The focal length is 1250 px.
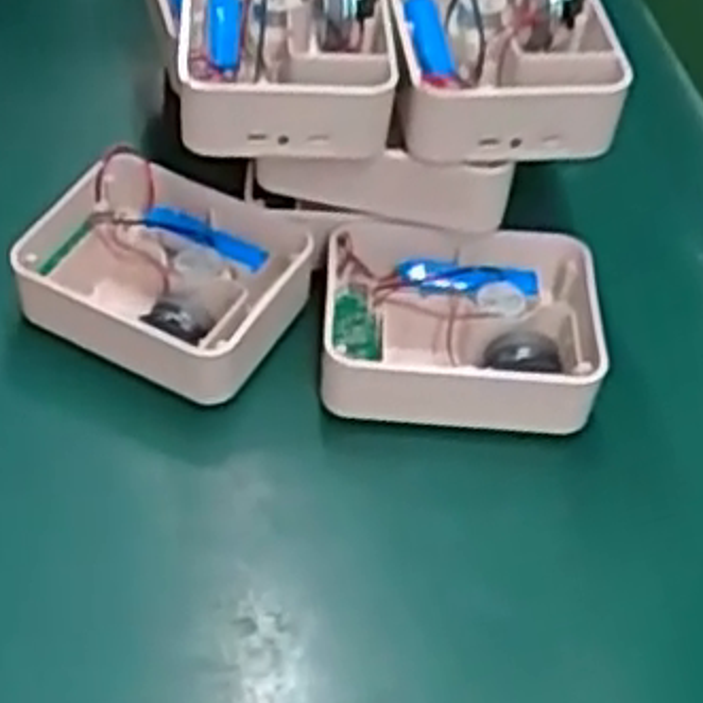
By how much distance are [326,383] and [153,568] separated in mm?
118

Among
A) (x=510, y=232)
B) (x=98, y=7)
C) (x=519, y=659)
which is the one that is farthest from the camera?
(x=98, y=7)

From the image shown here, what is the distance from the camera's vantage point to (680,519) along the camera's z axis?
22.94 inches

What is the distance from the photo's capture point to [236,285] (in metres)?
0.595

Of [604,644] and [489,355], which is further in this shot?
[489,355]

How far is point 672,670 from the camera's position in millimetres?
539

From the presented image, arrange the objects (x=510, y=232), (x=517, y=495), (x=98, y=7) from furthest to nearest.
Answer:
(x=98, y=7) → (x=510, y=232) → (x=517, y=495)

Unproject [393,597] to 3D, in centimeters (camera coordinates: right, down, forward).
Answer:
(1.7, 10.6, 54.2)

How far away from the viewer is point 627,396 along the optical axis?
620mm

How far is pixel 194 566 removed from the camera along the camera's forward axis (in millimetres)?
559

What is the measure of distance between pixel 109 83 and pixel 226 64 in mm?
308

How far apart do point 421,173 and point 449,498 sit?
15.6cm

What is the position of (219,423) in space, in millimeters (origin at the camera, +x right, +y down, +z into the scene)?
(-64, 35, 600)

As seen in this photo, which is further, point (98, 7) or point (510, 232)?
point (98, 7)

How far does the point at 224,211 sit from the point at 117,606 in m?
0.211

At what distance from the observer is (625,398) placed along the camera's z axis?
61.9cm

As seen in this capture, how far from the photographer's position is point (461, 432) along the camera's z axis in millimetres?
601

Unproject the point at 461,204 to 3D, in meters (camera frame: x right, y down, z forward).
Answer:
(0.052, -0.071, 0.621)

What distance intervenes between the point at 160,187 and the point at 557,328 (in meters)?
0.214

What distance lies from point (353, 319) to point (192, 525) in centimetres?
13.3

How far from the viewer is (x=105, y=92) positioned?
88.2cm

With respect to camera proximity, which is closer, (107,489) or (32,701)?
(32,701)

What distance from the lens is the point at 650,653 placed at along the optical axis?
0.541 meters
